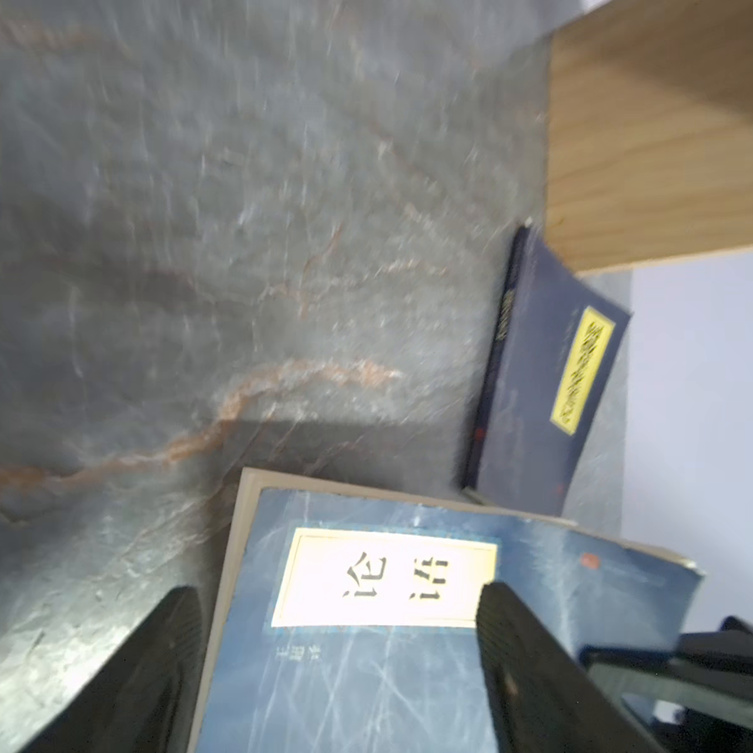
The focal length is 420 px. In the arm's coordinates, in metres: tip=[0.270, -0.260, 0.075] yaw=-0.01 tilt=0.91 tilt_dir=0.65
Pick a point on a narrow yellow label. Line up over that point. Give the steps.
Narrow yellow label: at (583, 371)
Where the gripper would land: (192, 547)
Error right in the picture: about 0.316 m
Error up in the picture: about 0.059 m
Picture right, in the arm's axes = (cos(yaw), sin(yaw)) = (cos(-0.01), sin(-0.01)) = (1.000, -0.010)
Picture up, in the arm's axes = (-sin(yaw), cos(yaw)) = (0.010, 1.000)
Move = error right * picture right + error up * picture up = 0.316 * (1.000, -0.010) + 0.059 * (0.010, 1.000) = (0.317, 0.056) m
Target = tip + move = (0.270, -0.260) + (0.317, 0.056) = (0.587, -0.204) m
Length of the move = sqrt(0.317^2 + 0.056^2) = 0.322 m
Already lined up (within 0.02 m)? 0.322 >= 0.02, so no
